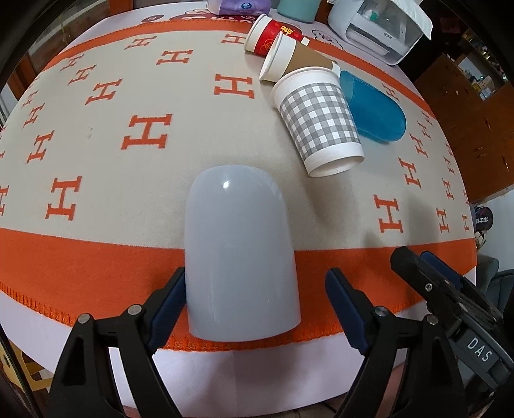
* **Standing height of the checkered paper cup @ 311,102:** 6.8 cm
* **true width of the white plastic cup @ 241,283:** 6.5 cm
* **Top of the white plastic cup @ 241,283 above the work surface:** 4.6 cm
